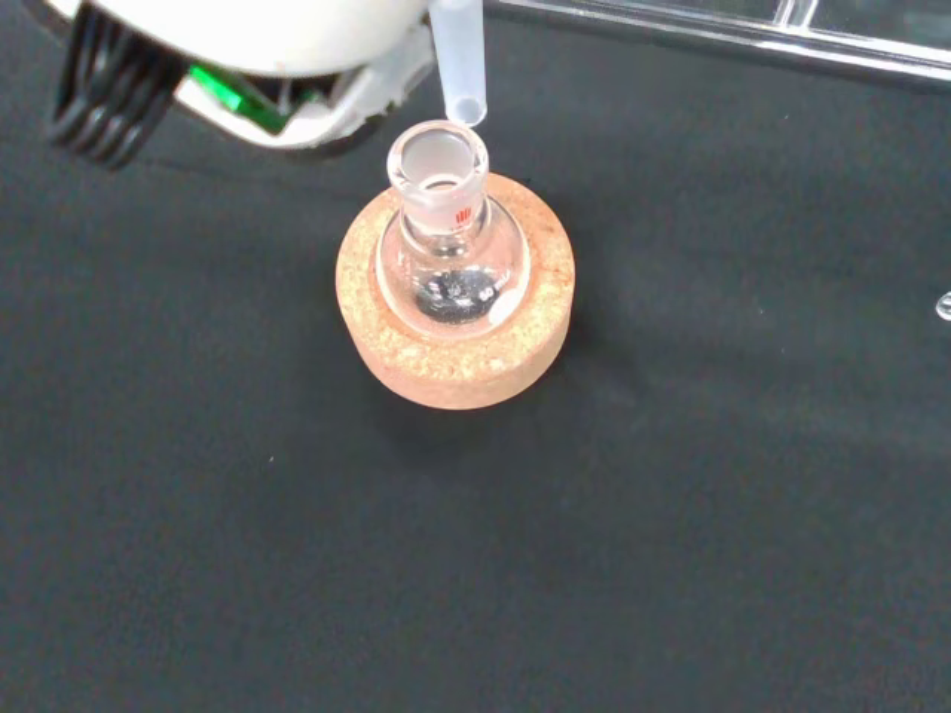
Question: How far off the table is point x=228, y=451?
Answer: approximately 0.0 inches

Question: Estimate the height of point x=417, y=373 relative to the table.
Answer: approximately 1.0 inches

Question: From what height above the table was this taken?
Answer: approximately 11.6 inches

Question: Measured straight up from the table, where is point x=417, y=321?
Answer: approximately 1.2 inches

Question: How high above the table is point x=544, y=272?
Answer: approximately 1.2 inches

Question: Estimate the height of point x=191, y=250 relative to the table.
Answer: approximately 0.0 inches

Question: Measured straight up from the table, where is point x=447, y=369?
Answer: approximately 1.1 inches

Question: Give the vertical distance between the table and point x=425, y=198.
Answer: approximately 3.5 inches

